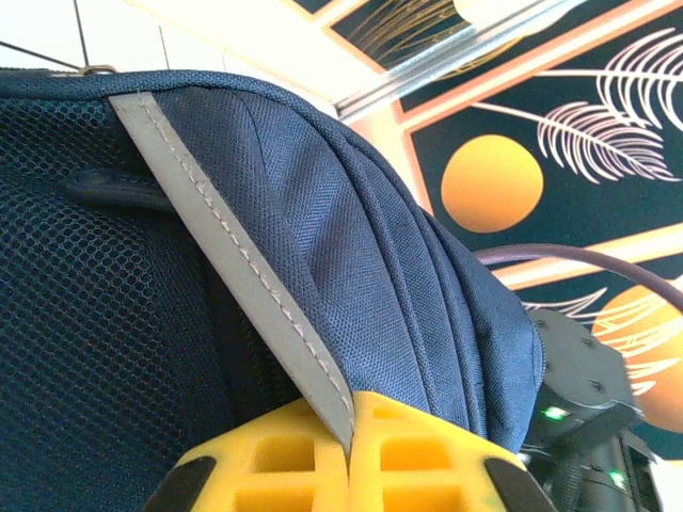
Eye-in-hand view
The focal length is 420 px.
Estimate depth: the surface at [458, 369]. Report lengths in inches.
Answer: It's roughly 4.8 in from the lens.
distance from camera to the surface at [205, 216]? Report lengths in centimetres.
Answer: 8.4 cm from the camera.
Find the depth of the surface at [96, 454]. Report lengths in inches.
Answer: 3.7 in or so.
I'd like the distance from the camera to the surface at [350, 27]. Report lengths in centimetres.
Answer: That's 65.9 cm.
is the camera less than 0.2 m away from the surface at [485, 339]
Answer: yes
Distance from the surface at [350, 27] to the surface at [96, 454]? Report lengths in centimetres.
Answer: ~70.1 cm
